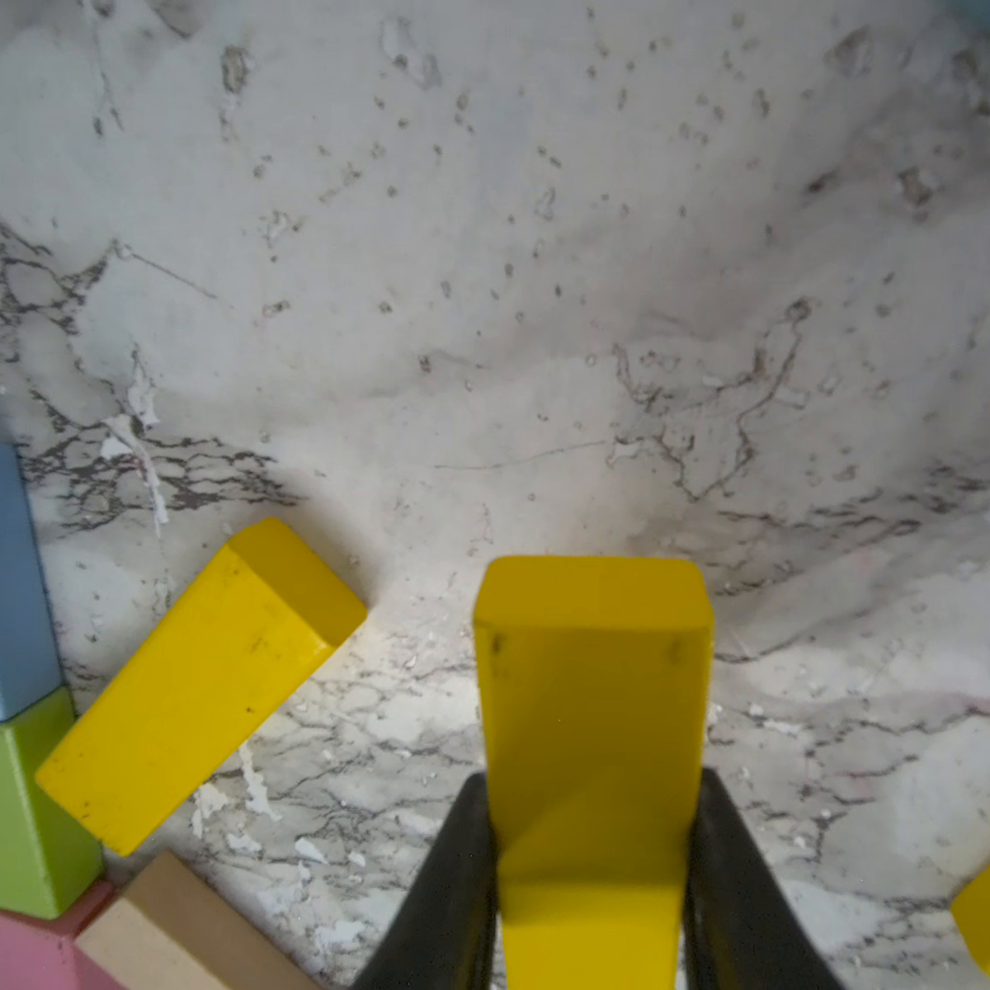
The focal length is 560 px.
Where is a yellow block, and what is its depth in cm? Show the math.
Pixel: (267, 613)
Endpoints: (147, 640), (246, 739)
Size in the image = √((246 − 147)² + (739 − 640)²) = 140 px
Actual size ≈ 2.9 cm
Distance from the camera = focal length × actual size / size in the image = 560 × 2.9 / 140 = 11.6 cm
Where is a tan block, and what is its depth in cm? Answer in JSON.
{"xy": [168, 940], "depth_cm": 14.8}
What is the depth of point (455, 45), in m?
0.092
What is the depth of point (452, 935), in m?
0.065
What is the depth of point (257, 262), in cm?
10.7
